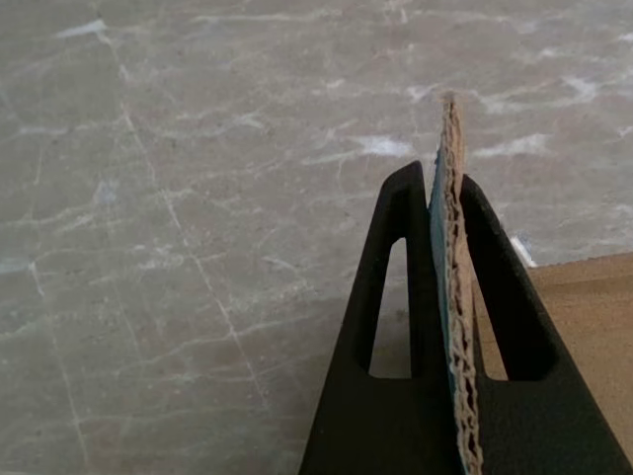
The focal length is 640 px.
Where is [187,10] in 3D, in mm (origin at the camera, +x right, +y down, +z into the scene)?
(-41, -73, 207)

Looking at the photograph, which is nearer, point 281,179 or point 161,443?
point 161,443

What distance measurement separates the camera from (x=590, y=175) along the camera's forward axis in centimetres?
17.5

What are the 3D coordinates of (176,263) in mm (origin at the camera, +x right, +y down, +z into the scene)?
(-34, 6, 160)

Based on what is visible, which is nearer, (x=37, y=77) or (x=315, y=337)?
(x=315, y=337)

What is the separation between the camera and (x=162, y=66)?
194 millimetres

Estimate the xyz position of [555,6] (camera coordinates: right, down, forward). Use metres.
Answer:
(0.082, -0.079, 0.212)

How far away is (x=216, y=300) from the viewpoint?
155 millimetres

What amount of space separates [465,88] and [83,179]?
11.1cm

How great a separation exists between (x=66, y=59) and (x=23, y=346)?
8.9 cm

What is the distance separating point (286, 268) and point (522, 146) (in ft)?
0.253

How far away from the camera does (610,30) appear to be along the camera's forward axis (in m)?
0.206

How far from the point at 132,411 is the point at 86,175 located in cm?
6.5

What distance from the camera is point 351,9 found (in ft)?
0.690

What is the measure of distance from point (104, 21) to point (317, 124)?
0.078 meters

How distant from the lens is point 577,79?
0.636 feet

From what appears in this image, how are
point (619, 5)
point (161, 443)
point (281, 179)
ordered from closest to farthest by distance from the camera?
point (161, 443) → point (281, 179) → point (619, 5)

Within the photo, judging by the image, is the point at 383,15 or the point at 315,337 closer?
the point at 315,337

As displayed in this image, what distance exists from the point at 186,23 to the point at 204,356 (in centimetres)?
11.1

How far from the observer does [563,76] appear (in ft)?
0.637

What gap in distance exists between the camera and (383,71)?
0.194 metres

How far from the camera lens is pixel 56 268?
16.0cm

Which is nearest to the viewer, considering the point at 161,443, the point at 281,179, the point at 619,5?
the point at 161,443
